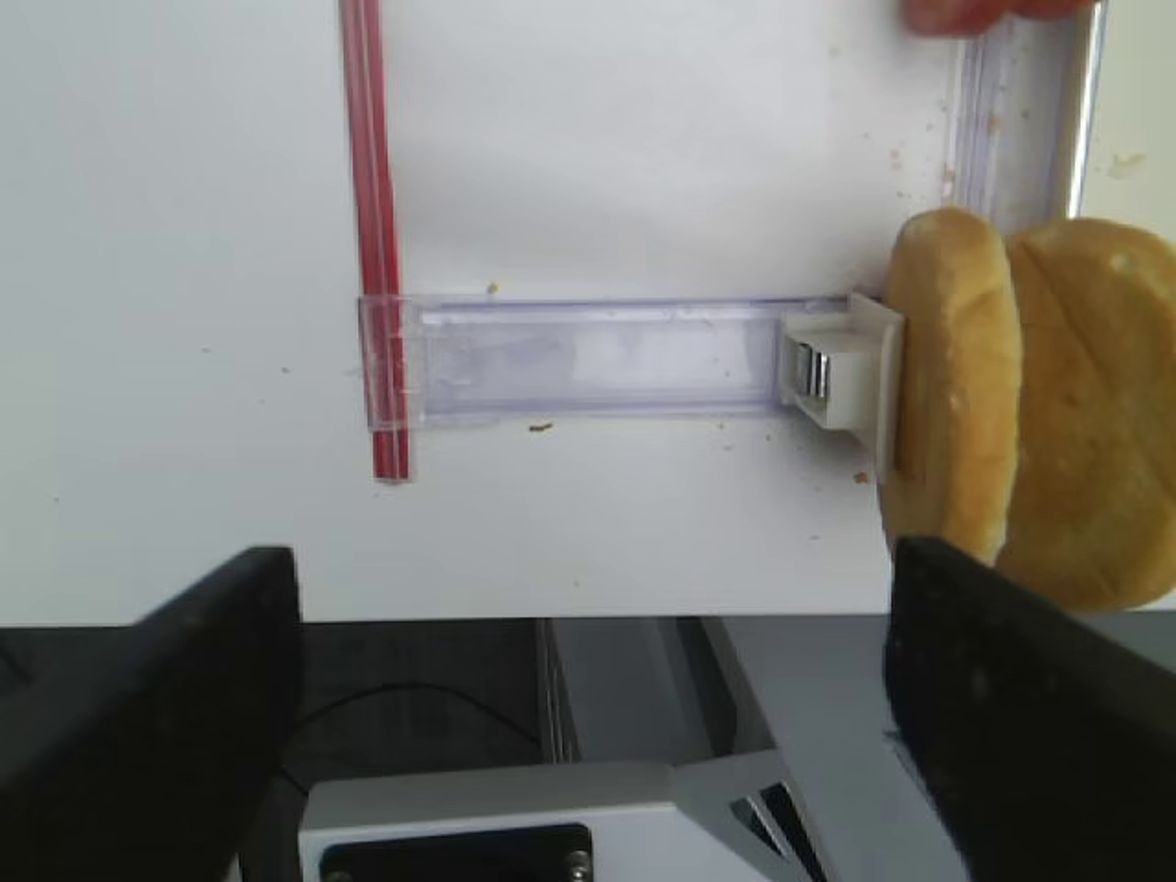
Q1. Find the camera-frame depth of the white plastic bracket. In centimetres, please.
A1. From the viewpoint of this photo, the white plastic bracket is 22.3 cm away.

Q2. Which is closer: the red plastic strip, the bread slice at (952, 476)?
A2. Checking the red plastic strip against the bread slice at (952, 476), the one with less depth is the bread slice.

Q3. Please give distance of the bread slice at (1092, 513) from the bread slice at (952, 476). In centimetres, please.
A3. The straight-line distance between the bread slice at (1092, 513) and the bread slice at (952, 476) is 4.3 cm.

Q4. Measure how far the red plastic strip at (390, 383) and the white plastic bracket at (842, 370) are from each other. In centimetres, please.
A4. The red plastic strip at (390, 383) and the white plastic bracket at (842, 370) sit about 12.8 cm from each other.

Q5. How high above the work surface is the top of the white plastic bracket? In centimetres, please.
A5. The top of the white plastic bracket is 5.5 cm above the work surface.

